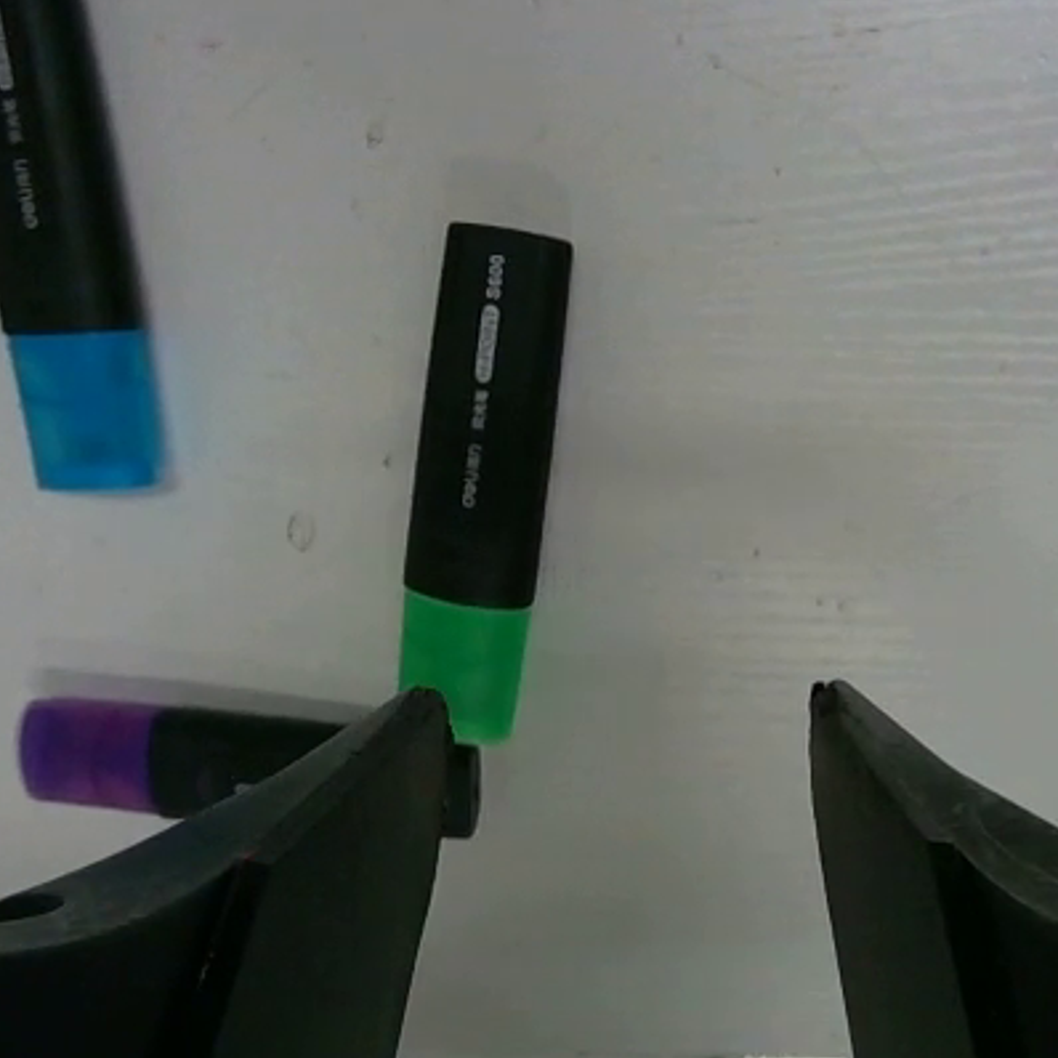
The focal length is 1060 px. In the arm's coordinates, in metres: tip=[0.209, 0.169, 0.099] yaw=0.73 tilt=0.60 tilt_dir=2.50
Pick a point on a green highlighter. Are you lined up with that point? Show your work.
Green highlighter: pixel (495, 357)
Going straight down, the gripper lands at: (687, 562)
Error right in the image ≈ -0.034 m
Error up in the image ≈ 0.043 m
Image right, in the arm's axes = (cos(yaw), sin(yaw)) = (cos(0.73), sin(0.73)) = (0.745, 0.667)
Image up, in the arm's axes = (-sin(yaw), cos(yaw)) = (-0.667, 0.745)
Move = error right × image right + error up × image up = -0.034 × (0.745, 0.667) + 0.043 × (-0.667, 0.745) = (-0.054, 0.009) m
Target = tip + move = (0.209, 0.169) + (-0.054, 0.009) = (0.155, 0.178) m
Distance to move = √((-0.054)² + 0.009²) = 0.055 m
Lined up (within 0.02 m)? 0.055 ≥ 0.02, so no
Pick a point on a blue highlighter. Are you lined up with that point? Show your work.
Blue highlighter: pixel (41, 152)
Going straight down, the gripper lands at: (687, 562)
Error right in the image ≈ -0.116 m
Error up in the image ≈ 0.081 m
Image right, in the arm's axes = (cos(yaw), sin(yaw)) = (cos(0.73), sin(0.73)) = (0.745, 0.667)
Image up, in the arm's axes = (-sin(yaw), cos(yaw)) = (-0.667, 0.745)
Move = error right × image right + error up × image up = -0.116 × (0.745, 0.667) + 0.081 × (-0.667, 0.745) = (-0.140, -0.017) m
Target = tip + move = (0.209, 0.169) + (-0.140, -0.017) = (0.069, 0.152) m
Distance to move = √((-0.140)² + (-0.017)²) = 0.141 m
Lined up (within 0.02 m)? 0.141 ≥ 0.02, so no
